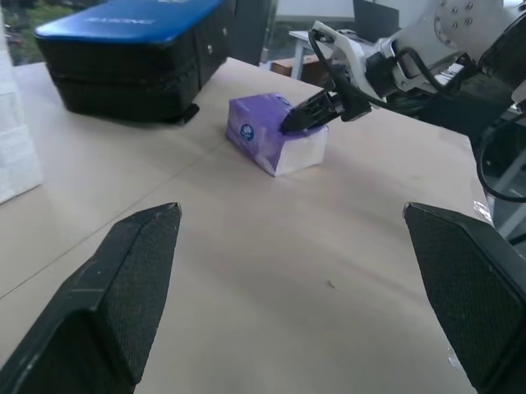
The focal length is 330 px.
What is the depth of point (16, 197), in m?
0.301
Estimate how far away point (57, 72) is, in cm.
40.3
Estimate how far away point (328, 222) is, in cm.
33.7
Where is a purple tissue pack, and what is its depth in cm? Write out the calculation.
Location: (256, 116)
Endpoints: (230, 103), (317, 163)
Apparent size = √((317 − 230)² + (163 − 103)²) = 106 px
Real size ≈ 13.6 cm
Distance from the camera = focal length × real size / apparent size = 330 × 13.6 / 106 = 42.3 cm
